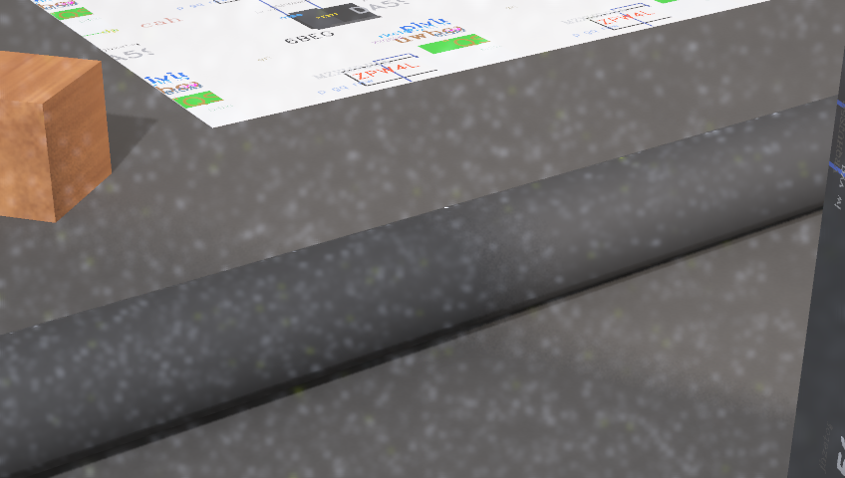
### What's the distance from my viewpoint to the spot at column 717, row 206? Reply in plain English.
Around 333 millimetres.

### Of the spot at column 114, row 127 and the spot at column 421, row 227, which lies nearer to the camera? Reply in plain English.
The spot at column 421, row 227 is closest.

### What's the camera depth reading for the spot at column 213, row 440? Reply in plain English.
Roughly 279 millimetres from the viewpoint.

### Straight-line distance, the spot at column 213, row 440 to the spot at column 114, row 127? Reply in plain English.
Roughly 157 millimetres in a straight line.

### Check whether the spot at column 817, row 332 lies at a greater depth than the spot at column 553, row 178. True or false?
false

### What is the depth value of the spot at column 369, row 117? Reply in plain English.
Approximately 421 millimetres.

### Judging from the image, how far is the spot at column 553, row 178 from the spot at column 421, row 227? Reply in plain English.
roughly 37 millimetres

